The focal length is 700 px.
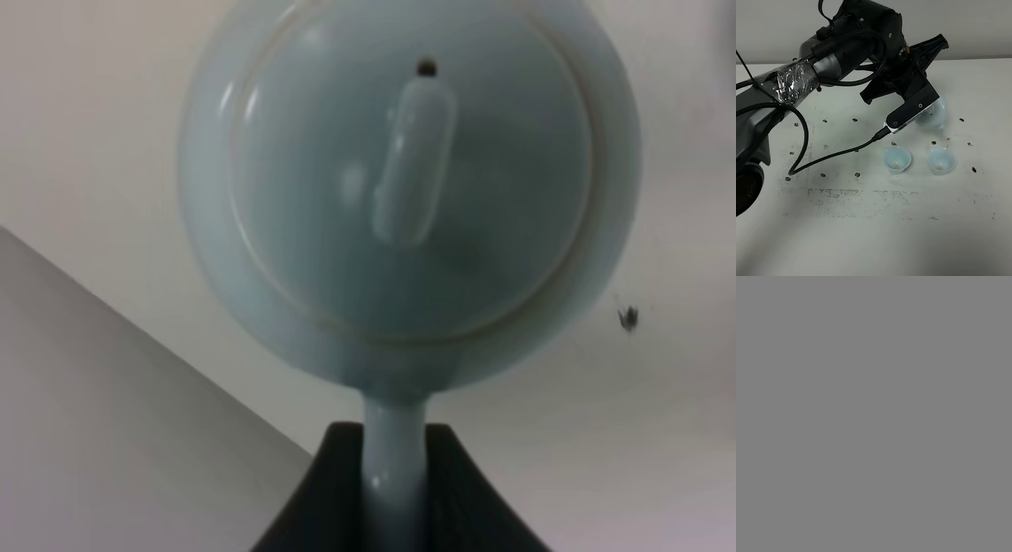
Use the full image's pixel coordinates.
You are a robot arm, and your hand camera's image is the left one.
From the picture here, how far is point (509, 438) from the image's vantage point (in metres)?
0.335

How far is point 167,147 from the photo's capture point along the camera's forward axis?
0.350 m

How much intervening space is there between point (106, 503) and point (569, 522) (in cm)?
25.7

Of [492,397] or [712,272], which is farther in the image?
[492,397]

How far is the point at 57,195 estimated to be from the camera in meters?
0.417

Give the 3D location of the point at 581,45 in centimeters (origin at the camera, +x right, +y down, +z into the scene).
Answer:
(6.6, -7.0, 21.8)

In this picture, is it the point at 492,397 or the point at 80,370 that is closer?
the point at 492,397

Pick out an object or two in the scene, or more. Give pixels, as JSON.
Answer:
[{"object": "teapot", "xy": [402, 196]}]

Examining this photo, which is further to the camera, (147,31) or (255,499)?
(255,499)

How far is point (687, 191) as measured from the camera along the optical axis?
233 millimetres

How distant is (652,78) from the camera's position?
0.221 metres

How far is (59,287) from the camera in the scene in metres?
0.466

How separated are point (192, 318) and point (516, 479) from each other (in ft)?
0.672

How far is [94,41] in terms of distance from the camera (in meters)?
0.336

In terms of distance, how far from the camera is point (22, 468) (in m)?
0.407

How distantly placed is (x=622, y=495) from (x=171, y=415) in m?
0.271

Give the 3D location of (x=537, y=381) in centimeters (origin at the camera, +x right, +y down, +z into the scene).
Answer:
(7.4, 4.7, 30.8)

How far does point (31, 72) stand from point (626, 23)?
0.300 metres
